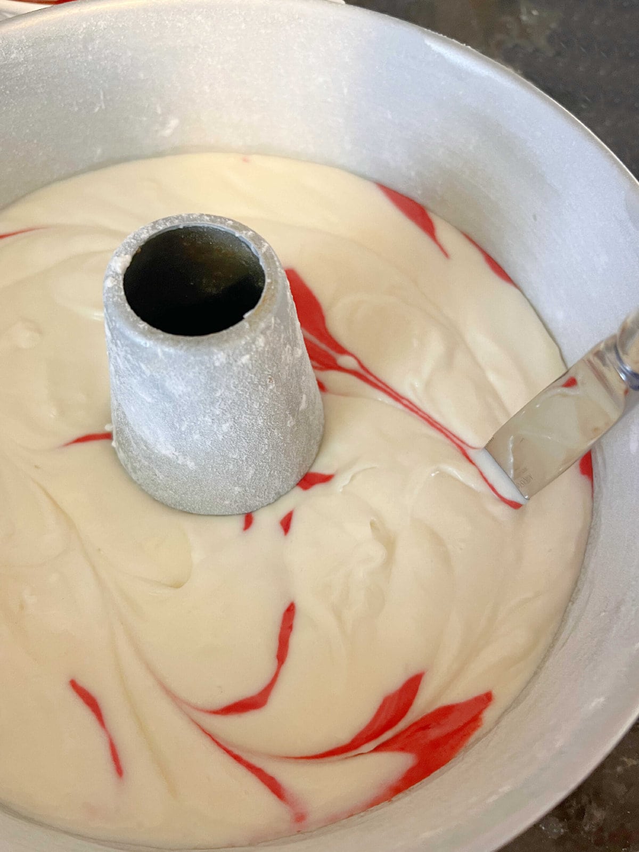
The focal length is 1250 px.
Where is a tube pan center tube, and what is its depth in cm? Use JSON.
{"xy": [209, 367], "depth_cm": 32.2}
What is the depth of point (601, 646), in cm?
33.7
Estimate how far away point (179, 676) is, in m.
0.35
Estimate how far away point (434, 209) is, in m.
0.44
